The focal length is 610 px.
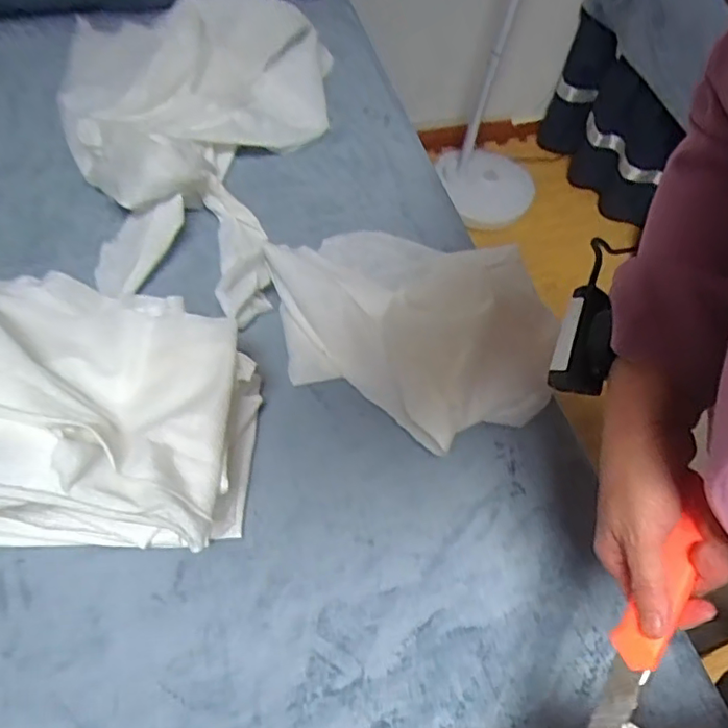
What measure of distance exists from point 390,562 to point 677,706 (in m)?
0.254

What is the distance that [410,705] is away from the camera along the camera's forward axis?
462 millimetres

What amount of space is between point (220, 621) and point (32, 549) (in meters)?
0.168

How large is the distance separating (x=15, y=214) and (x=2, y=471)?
1.314 ft

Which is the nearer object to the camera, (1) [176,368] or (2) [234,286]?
(1) [176,368]

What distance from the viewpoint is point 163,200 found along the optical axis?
2.140 ft

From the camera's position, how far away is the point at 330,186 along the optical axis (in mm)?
782

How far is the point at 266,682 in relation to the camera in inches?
18.52

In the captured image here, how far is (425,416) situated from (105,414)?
0.844ft

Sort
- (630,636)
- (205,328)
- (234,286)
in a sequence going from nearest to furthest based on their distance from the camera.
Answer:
(630,636) → (205,328) → (234,286)

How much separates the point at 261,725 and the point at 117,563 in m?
0.175

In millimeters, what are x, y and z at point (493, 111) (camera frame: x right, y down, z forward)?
(347, -671, 1654)

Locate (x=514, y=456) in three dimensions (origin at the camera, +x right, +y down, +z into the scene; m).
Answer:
(0.146, 0.090, 0.585)

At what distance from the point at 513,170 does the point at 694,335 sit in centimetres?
140.5

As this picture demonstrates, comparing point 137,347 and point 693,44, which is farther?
point 693,44

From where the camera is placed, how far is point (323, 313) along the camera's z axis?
23.98 inches

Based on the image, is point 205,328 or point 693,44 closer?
point 205,328

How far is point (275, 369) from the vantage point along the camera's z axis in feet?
2.058

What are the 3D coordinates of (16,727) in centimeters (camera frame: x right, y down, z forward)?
(-24.9, 26.1, 44.1)

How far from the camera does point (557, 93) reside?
1747 millimetres

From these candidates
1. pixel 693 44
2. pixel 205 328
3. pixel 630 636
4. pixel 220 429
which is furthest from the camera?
pixel 693 44

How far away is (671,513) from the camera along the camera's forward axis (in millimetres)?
344

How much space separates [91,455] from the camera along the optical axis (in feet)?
1.324
